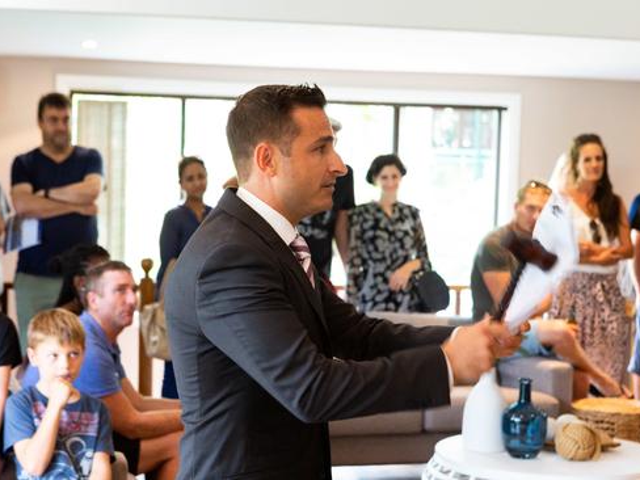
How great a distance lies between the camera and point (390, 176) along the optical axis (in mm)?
5661

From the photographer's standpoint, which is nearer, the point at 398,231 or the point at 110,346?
the point at 110,346

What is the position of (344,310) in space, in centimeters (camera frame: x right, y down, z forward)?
(4, 13, 207)

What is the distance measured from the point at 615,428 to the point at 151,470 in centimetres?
201

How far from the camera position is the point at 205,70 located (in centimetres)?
689

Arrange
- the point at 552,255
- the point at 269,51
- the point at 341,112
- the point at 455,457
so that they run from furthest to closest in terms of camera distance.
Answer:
the point at 341,112, the point at 269,51, the point at 455,457, the point at 552,255

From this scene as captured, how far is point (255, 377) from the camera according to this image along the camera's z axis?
5.37ft

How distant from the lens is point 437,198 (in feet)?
25.1

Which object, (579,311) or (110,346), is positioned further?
(579,311)

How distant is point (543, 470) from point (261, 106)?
2033mm

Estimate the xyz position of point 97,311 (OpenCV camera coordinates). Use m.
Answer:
(-0.70, 0.23, 3.63)

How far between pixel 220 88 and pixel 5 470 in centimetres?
409

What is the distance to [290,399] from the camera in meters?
1.61

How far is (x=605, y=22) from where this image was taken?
5355mm

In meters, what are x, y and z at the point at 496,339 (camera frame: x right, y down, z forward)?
(0.26, 0.15, 1.70)

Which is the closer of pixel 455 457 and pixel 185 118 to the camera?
pixel 455 457

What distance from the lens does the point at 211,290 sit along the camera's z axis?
1680 millimetres

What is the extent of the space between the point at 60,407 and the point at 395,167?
9.81 feet

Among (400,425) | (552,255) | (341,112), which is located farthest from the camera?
(341,112)

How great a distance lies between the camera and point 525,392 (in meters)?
3.55

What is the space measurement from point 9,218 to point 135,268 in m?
1.92

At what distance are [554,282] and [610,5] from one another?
3.96m

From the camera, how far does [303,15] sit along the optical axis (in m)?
5.06
